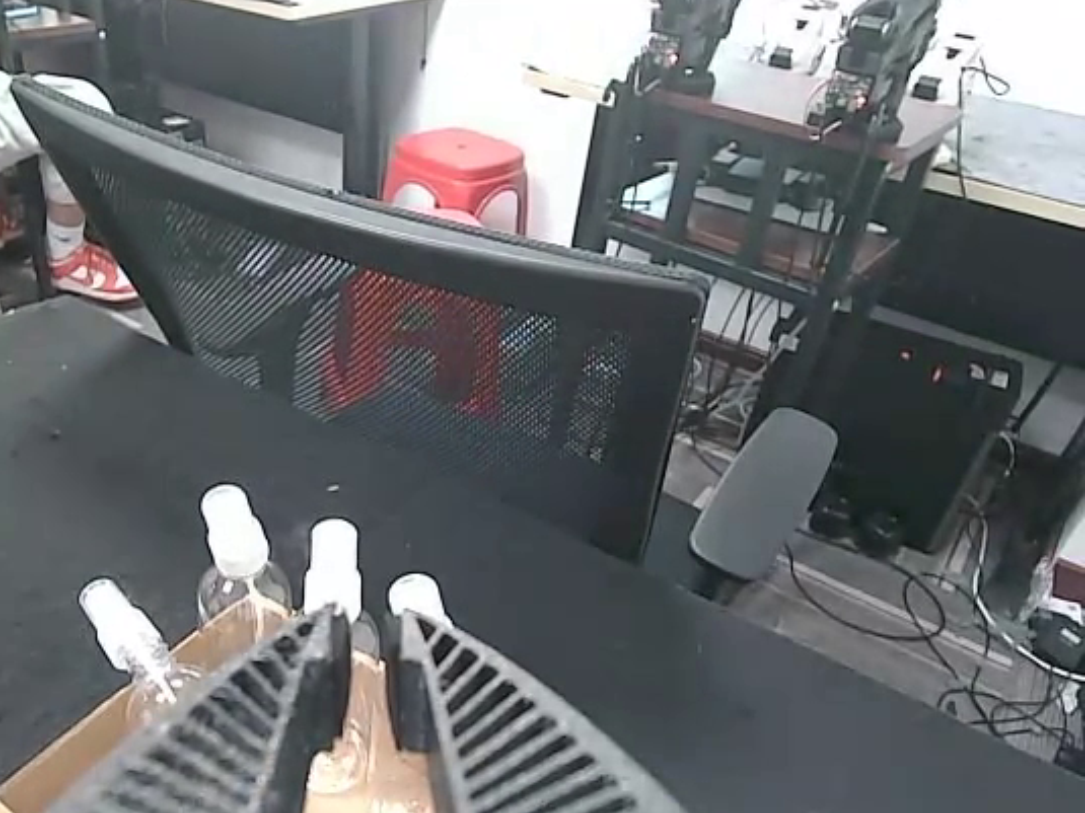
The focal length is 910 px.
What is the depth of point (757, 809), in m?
0.411
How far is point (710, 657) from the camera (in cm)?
47.6
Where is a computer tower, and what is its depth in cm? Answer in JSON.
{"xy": [919, 412], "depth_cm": 138.2}
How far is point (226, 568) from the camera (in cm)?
33.4
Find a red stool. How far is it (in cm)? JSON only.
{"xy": [465, 169], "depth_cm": 178.9}
